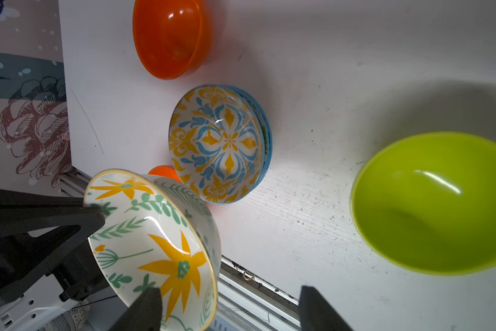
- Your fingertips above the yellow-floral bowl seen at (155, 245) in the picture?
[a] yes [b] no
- b
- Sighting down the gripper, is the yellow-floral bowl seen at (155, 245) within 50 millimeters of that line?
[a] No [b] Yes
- a
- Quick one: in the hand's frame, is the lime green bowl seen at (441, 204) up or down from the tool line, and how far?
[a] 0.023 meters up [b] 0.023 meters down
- b
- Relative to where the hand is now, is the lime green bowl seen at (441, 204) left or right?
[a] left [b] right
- b
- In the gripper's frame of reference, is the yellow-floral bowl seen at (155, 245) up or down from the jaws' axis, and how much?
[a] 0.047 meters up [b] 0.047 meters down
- b
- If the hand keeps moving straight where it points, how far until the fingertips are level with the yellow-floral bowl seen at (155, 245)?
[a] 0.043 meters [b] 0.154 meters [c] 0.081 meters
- c
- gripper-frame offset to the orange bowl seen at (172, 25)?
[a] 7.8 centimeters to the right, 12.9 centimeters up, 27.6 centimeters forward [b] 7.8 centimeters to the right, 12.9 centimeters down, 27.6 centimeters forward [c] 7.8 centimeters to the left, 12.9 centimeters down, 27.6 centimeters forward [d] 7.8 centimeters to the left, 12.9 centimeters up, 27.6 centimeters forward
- d
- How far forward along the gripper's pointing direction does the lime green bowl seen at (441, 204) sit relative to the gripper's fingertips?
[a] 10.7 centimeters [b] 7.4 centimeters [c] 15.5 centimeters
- a
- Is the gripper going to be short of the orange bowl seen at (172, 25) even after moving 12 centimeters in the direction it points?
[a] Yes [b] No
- a
